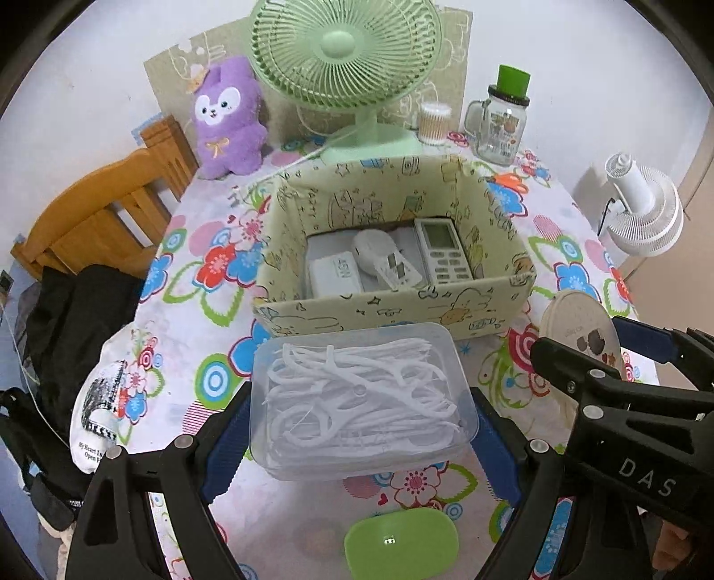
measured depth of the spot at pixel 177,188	454 millimeters.
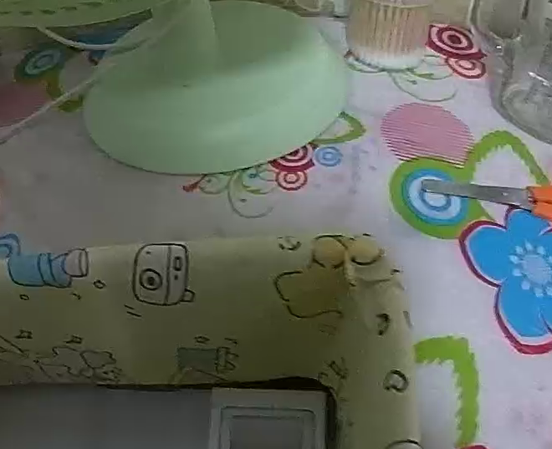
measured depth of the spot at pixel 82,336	164 millimeters.
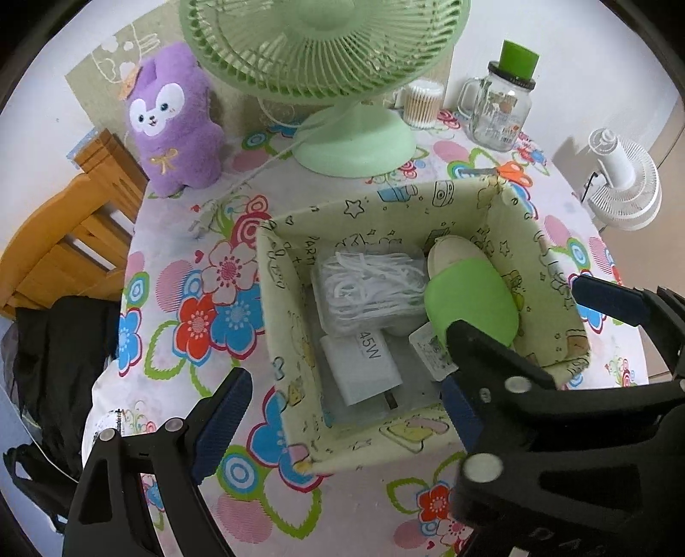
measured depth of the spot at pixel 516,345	191 millimeters.
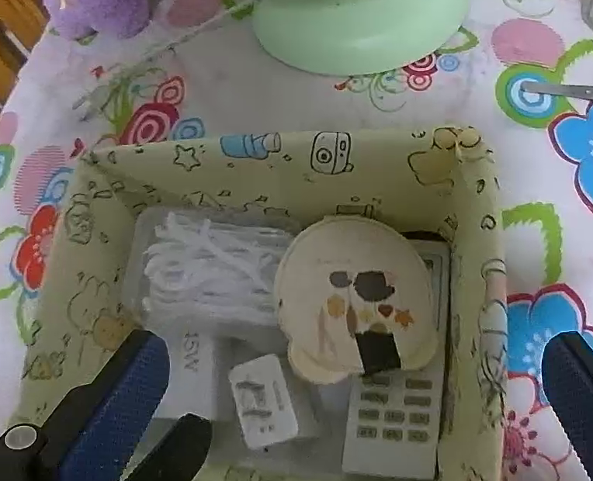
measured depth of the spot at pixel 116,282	246 millimeters.
